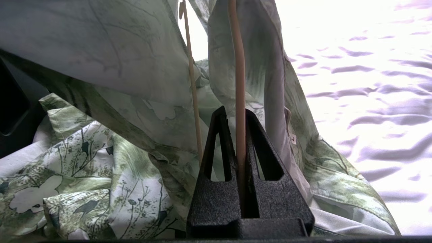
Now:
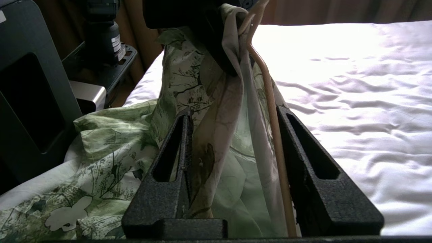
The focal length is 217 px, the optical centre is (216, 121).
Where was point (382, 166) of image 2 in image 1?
[359, 128]
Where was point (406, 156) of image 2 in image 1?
[383, 117]
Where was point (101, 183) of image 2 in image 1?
[71, 161]
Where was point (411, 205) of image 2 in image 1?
[385, 163]
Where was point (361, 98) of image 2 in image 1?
[341, 64]
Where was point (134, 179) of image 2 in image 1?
[108, 155]
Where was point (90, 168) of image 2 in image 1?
[57, 147]
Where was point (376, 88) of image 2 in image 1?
[356, 53]
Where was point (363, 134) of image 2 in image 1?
[342, 98]
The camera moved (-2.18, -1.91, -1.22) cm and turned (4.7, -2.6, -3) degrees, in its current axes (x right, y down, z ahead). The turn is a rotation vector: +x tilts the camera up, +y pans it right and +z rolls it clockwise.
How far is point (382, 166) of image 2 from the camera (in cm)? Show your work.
In image 1: (359, 128)
Lens distortion: small
With the camera's turn undone = (359, 128) rotated by (-4.7, 2.6, 3) degrees = (374, 154)
Parallax in y = 154 - 166 = -12 px
Pixels from centre = 154 - 121 = 33 px
Depth = (focal length · move down - pixels from centre · move ahead) / parallax = (217 · (-1.91) - 33 · (-1.22)) / (-12) = (-414.47 - (-40.26)) / (-12) = -374.21 / (-12) = 31.2 cm
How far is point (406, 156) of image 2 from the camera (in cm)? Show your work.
In image 1: (383, 117)
Lens distortion: small
With the camera's turn undone = (383, 117) rotated by (-4.7, 2.6, 3) degrees = (399, 144)
Parallax in y = 144 - 156 = -12 px
Pixels from centre = 144 - 121 = 23 px
Depth = (focal length · move down - pixels from centre · move ahead) / parallax = (217 · (-1.91) - 23 · (-1.22)) / (-12) = (-414.47 - (-28.06)) / (-12) = -386.41 / (-12) = 32.2 cm
